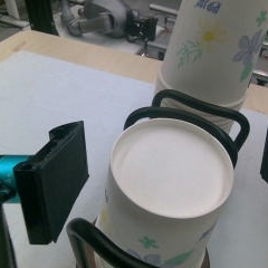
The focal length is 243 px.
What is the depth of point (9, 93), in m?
0.338
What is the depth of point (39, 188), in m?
0.071
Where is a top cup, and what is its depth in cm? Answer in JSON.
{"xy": [170, 184], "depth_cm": 10.7}
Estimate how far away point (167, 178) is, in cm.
10.9
